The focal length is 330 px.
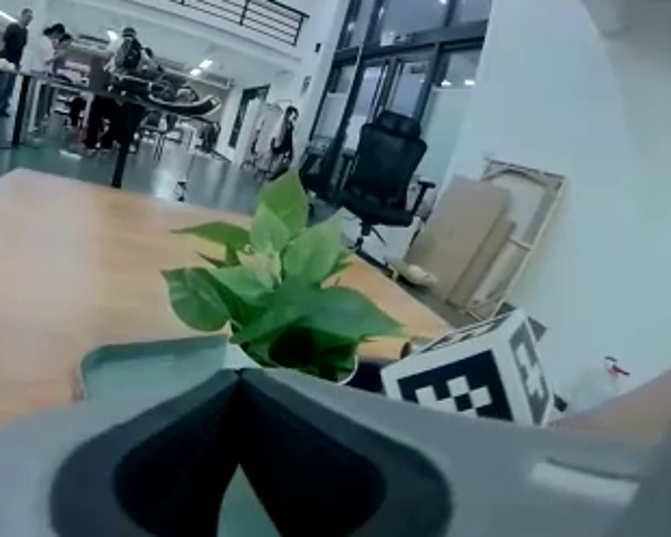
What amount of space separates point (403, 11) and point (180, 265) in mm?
5505

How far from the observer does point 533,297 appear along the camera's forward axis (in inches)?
97.97

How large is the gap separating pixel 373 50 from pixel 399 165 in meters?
3.316

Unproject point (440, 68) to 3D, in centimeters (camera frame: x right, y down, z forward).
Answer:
(145.9, -245.9, 376.3)

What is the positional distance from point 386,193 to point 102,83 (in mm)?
2083

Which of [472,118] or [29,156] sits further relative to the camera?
[472,118]

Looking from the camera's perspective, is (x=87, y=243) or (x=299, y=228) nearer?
(x=299, y=228)

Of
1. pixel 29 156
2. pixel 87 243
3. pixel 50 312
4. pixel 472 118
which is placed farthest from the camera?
pixel 472 118

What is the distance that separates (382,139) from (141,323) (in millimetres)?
2388

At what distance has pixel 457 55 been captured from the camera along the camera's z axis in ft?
11.757

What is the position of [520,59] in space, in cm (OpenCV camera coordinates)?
(180.7, -179.5, 258.9)

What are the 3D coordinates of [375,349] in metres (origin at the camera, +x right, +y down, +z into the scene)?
(0.067, 0.133, 0.553)

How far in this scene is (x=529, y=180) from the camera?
2.526m

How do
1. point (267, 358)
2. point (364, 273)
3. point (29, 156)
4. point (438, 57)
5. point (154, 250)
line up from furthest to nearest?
point (438, 57) → point (29, 156) → point (364, 273) → point (154, 250) → point (267, 358)

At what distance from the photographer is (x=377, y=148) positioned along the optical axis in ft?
7.996

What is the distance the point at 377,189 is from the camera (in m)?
2.550

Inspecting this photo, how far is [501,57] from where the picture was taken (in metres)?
2.733

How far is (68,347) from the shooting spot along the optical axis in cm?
25.9

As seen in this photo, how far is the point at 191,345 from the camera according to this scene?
0.336 m

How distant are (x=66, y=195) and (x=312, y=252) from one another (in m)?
0.674

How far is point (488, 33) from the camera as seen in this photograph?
2.811 metres

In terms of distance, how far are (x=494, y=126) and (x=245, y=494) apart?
11.061 ft
